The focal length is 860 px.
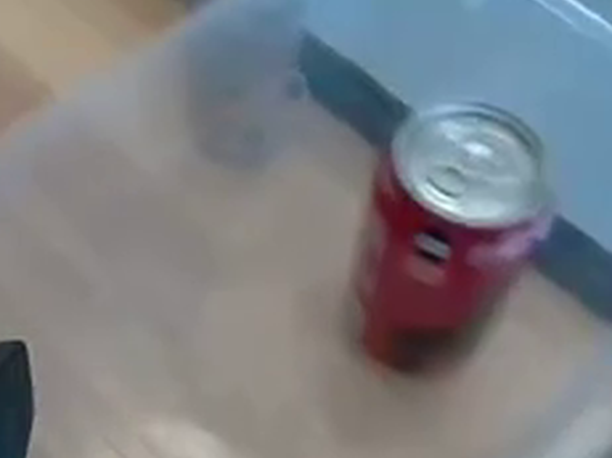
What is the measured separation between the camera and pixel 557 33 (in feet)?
1.049

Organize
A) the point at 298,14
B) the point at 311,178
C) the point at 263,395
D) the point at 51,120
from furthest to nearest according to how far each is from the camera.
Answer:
1. the point at 311,178
2. the point at 263,395
3. the point at 298,14
4. the point at 51,120

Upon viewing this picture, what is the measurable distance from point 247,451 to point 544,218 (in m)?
0.162

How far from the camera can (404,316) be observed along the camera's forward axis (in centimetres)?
34.3

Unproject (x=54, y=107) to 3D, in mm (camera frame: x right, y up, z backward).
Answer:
(-83, 40, -279)

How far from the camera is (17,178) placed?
0.274 m

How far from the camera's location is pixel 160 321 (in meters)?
0.401

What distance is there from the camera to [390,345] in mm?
368

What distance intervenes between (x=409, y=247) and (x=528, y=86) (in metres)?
0.093

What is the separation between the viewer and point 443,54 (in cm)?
37.5

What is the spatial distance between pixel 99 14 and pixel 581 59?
299mm

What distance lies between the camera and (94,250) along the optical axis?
1.379 feet

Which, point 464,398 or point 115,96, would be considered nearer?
point 115,96

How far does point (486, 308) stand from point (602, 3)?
1.652 metres

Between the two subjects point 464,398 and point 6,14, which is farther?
point 6,14

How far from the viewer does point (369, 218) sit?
32.7 cm

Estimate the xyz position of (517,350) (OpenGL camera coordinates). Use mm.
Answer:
(98, -57, -406)

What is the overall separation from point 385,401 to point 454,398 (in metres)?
0.031

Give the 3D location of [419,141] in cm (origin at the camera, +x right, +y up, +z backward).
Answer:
(4.0, 3.1, -31.1)

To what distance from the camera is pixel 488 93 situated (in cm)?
37.3

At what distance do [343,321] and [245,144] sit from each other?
4.23 inches

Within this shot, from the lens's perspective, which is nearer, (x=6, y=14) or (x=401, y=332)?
(x=401, y=332)

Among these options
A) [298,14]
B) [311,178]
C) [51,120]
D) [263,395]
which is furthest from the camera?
[311,178]
